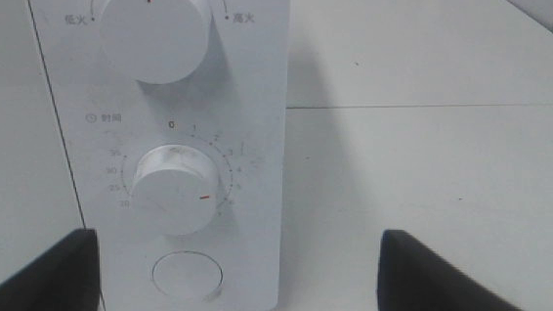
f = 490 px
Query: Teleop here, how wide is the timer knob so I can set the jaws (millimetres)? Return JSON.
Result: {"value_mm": 35}
